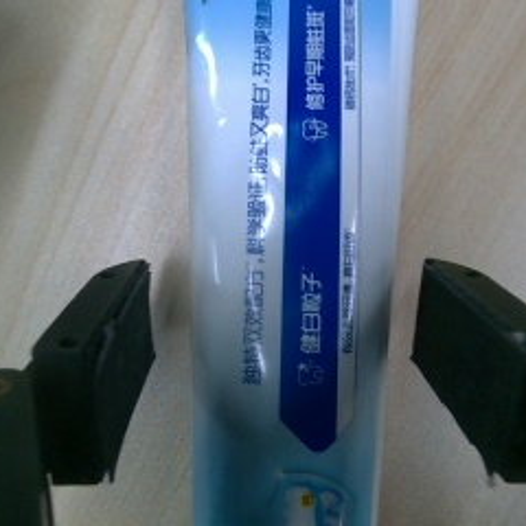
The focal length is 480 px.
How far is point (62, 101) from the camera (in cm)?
11.7
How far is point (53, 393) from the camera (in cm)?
6.5
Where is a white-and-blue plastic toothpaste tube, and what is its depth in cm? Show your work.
Pixel: (301, 62)
Opposite edges: (191, 263), (393, 263)
Apparent size = 393 − 191 = 202 px
True size ≈ 4.1 cm
Distance from the camera = focal length × true size ÷ apparent size = 480 × 4.1 ÷ 202 = 9.7 cm
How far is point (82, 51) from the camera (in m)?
0.117
